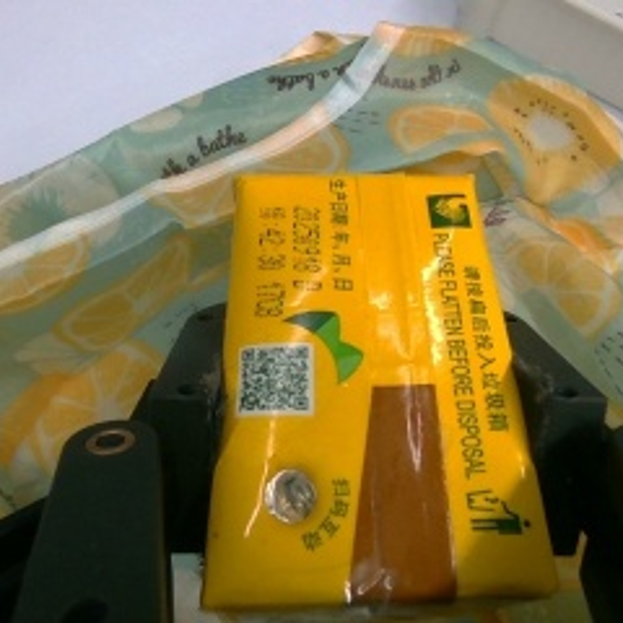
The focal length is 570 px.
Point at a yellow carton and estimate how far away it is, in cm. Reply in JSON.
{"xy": [375, 510], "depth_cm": 7.3}
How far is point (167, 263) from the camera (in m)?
0.152
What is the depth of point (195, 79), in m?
0.246
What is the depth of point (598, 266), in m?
0.141
